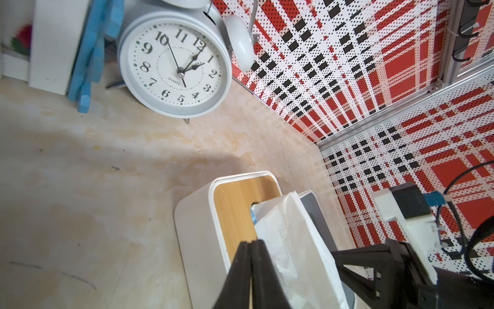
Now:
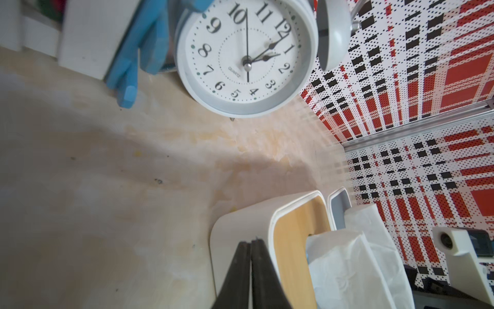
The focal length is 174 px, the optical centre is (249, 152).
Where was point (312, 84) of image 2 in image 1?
[274, 92]
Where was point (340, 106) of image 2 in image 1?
[305, 109]
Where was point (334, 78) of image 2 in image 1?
[292, 85]
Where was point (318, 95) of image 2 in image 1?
[283, 102]
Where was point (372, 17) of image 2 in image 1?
[308, 31]
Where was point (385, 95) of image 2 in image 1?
[341, 93]
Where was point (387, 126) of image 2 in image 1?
[351, 121]
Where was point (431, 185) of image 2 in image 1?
[398, 168]
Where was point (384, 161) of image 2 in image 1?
[356, 153]
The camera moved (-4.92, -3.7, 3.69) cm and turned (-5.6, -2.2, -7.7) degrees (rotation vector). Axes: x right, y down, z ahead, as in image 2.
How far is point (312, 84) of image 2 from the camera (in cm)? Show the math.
In image 1: (274, 92)
Lens distortion: small
Without the rotation = (274, 92) rotated by (5.6, 2.2, 7.7) degrees = (291, 76)
Shift in x = 291 − 312 = -21 px
Pixels from centre = 291 − 249 = 42 px
Depth = (focal length × move right − pixels from centre × move ahead) / shift = (174 × (-4.92) − 42 × 3.69) / (-21) = (-856.08 − 154.98) / (-21) = -1011.06 / (-21) = 48.1 cm
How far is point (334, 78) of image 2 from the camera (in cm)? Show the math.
In image 1: (292, 85)
Lens distortion: small
Without the rotation = (292, 85) rotated by (5.6, 2.2, 7.7) degrees = (311, 71)
Shift in x = 311 − 334 = -23 px
Pixels from centre = 311 − 249 = 62 px
Depth = (focal length × move right − pixels from centre × move ahead) / shift = (174 × (-4.92) − 62 × 3.69) / (-23) = (-856.08 − 228.78) / (-23) = -1084.86 / (-23) = 47.2 cm
